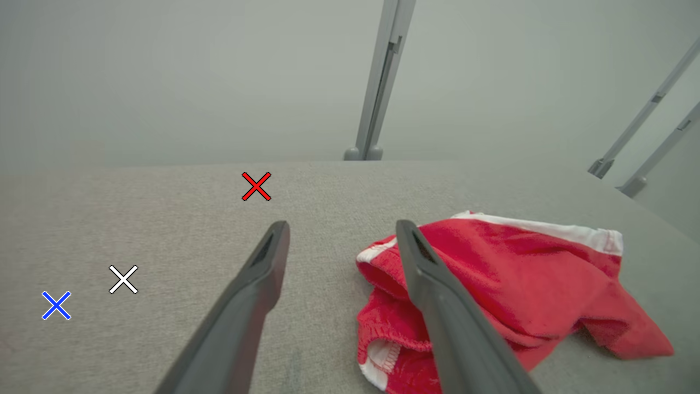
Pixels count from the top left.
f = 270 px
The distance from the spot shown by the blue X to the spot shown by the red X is 20 cm.
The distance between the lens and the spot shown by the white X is 20 cm.
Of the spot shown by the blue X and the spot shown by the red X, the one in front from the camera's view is the spot shown by the blue X.
